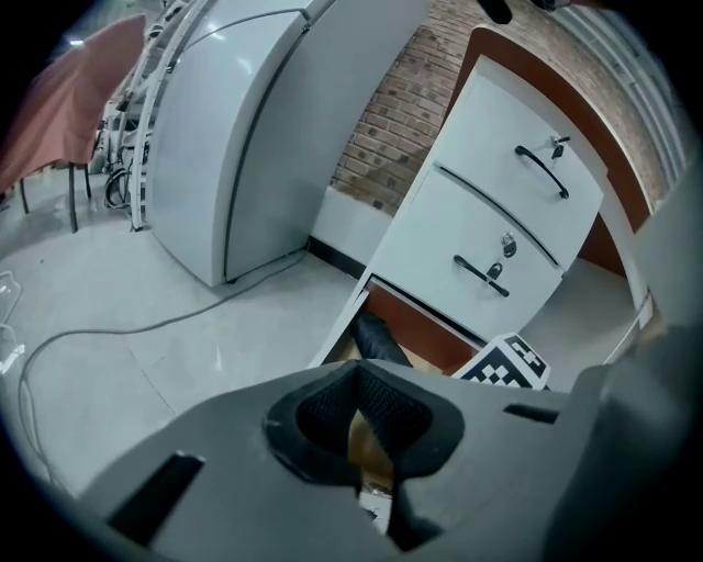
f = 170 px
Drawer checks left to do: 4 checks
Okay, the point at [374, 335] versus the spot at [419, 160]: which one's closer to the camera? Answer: point at [374, 335]
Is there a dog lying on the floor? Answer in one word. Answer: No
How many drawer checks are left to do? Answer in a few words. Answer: 4 checks
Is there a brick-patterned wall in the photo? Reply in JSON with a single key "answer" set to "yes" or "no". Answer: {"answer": "yes"}
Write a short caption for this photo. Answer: Wrist view of a white drawer unit
